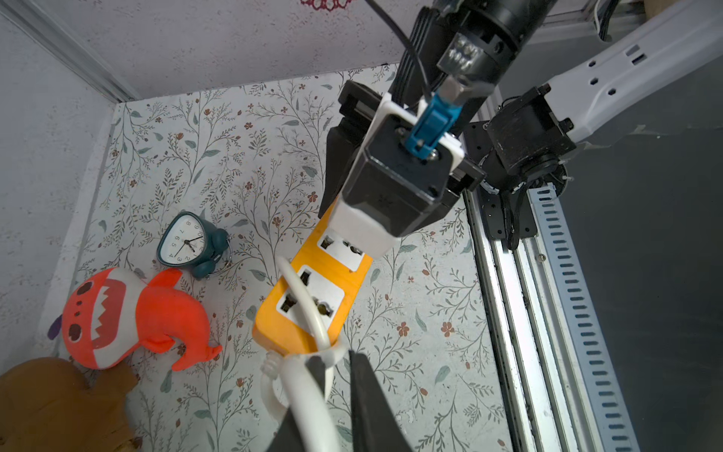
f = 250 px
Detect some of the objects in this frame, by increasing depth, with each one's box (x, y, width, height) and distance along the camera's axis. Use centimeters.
1. orange shark plush toy: [61, 268, 161, 103]; 34.0 cm
2. teal alarm clock: [157, 211, 72, 68]; 40.4 cm

